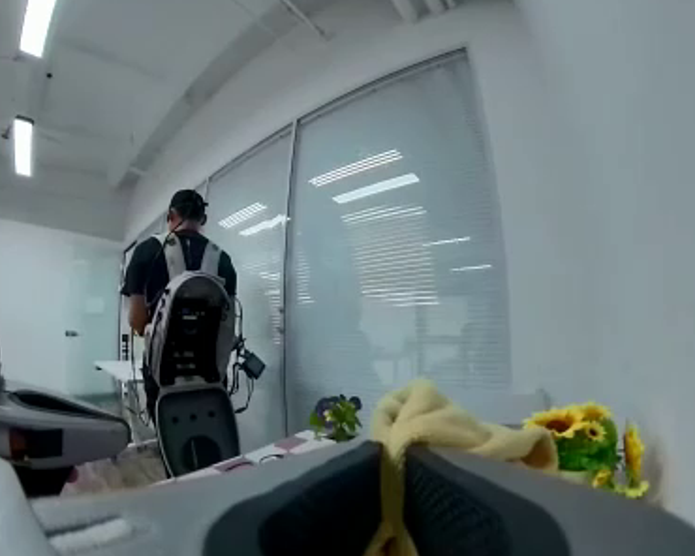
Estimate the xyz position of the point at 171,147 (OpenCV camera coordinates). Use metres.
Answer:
(-2.189, -1.612, 3.182)

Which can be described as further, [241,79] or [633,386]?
[241,79]

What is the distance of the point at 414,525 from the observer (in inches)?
3.27

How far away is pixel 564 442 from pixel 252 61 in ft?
10.718

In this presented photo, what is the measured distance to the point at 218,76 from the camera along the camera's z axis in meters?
2.457

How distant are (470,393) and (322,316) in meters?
0.749

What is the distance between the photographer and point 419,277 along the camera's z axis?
3.487ft

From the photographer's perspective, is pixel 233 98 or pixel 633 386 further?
pixel 233 98

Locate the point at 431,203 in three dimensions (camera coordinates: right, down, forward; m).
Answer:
(0.327, -0.301, 1.085)

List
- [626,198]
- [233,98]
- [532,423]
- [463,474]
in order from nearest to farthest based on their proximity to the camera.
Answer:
[463,474]
[532,423]
[626,198]
[233,98]

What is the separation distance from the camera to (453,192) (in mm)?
1033

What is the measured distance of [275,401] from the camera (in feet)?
4.778

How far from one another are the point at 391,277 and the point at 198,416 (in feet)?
3.160

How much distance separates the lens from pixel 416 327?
103.8cm

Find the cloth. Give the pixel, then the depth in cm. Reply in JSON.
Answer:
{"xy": [427, 431], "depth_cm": 10.0}

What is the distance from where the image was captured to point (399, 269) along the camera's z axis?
3.686 ft

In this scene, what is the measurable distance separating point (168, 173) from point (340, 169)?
2727 millimetres

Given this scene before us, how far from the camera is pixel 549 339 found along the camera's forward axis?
2.320ft
